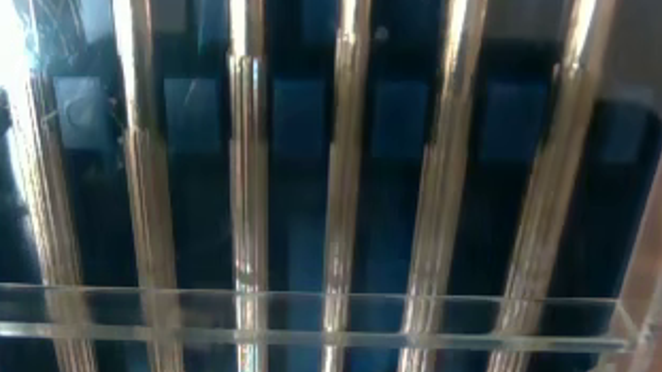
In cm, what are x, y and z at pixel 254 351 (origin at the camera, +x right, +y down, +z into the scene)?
(-0.8, 1.6, 6.6)

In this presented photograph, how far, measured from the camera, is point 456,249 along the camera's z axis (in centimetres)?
6.3

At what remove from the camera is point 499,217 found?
0.062 metres

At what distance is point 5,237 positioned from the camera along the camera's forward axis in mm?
60

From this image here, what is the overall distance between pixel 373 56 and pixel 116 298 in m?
0.032

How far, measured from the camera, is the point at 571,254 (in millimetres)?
63

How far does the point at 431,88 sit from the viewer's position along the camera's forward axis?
0.189 feet

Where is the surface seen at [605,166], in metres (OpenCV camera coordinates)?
(0.023, -0.001, 0.060)

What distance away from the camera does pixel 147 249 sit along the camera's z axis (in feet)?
0.203

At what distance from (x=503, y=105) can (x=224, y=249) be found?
0.089 feet

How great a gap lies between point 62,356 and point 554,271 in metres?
0.047

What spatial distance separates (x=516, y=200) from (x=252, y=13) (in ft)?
0.090

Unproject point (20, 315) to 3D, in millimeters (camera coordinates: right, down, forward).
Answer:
(-29, 12, 61)

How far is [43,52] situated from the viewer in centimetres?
5.5

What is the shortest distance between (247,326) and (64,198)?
2.1cm

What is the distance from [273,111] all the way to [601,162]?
0.028m

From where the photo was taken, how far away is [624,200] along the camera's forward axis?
0.061m

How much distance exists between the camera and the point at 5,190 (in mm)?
59
